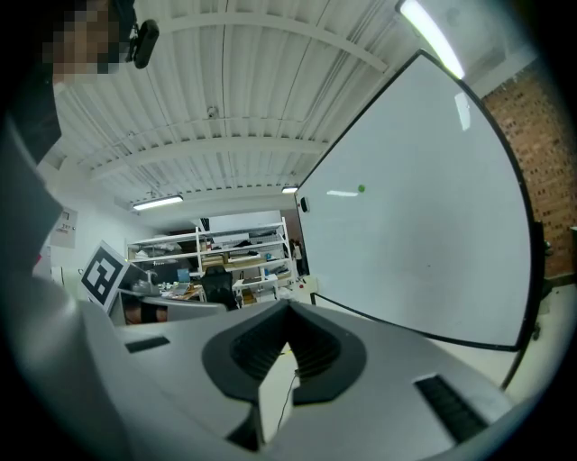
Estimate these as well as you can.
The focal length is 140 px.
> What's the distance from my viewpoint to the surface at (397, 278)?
0.41m
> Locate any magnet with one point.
(361, 189)
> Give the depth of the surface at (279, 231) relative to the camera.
3.46m
